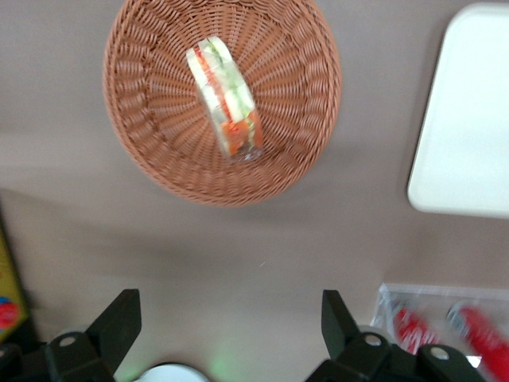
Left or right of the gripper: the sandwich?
left
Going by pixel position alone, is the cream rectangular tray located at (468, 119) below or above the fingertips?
Above.
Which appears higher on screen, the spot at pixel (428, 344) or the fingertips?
The fingertips.
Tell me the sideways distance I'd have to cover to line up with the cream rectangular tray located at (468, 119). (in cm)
right: 30.5
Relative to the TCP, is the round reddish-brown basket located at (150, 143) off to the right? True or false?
False.
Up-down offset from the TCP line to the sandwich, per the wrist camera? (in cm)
up: 11.5
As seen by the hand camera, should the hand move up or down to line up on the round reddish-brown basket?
up
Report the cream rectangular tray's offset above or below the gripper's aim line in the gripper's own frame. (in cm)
up: 11.1
